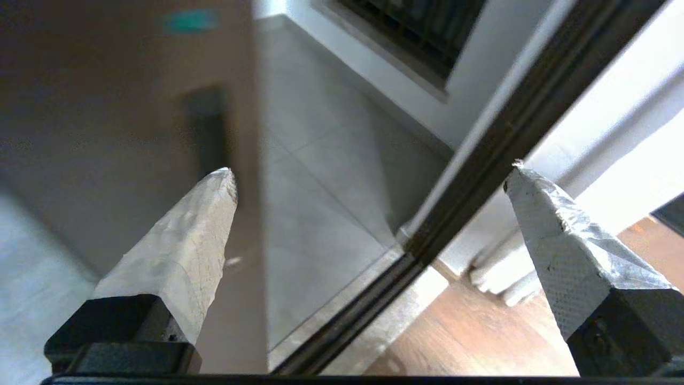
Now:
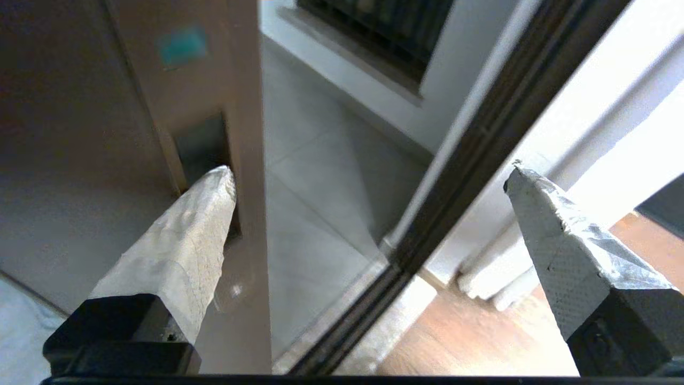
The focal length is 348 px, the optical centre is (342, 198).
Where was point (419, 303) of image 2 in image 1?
[431, 293]
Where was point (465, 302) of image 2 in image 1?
[475, 295]
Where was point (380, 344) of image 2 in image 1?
[391, 327]
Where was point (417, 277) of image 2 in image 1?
[430, 267]
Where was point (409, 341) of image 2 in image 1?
[418, 327]
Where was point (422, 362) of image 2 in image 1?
[429, 348]
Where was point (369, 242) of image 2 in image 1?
[386, 231]
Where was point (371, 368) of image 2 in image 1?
[380, 348]
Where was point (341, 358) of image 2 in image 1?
[352, 337]
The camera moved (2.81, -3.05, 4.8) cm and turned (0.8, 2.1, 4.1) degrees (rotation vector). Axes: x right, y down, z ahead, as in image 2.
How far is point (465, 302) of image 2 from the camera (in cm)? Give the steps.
Same point in image 1: (475, 295)
Lens distortion: small
With the camera's turn undone = (475, 295) rotated by (-0.8, -2.1, -4.1) degrees = (468, 290)
Shift in y = 290 − 302 = -12 px
Pixels from centre = 290 − 198 = 92 px
Depth = (focal length × move down − pixels from centre × move ahead) ÷ shift = (348 × (-3.05) − 92 × 4.8) ÷ (-12) = (-1061.4 − 441.6) ÷ (-12) = -1503 ÷ (-12) = 125.2 cm
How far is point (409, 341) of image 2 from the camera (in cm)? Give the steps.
Same point in image 1: (418, 327)
Lens distortion: small
With the camera's turn undone = (418, 327) rotated by (-0.8, -2.1, -4.1) degrees = (414, 326)
Shift in y = 326 − 341 = -15 px
Pixels from centre = 326 − 198 = 128 px
Depth = (focal length × move down − pixels from centre × move ahead) ÷ shift = (348 × (-3.05) − 128 × 4.8) ÷ (-15) = (-1061.4 − 614.4) ÷ (-15) = -1675.8 ÷ (-15) = 111.7 cm
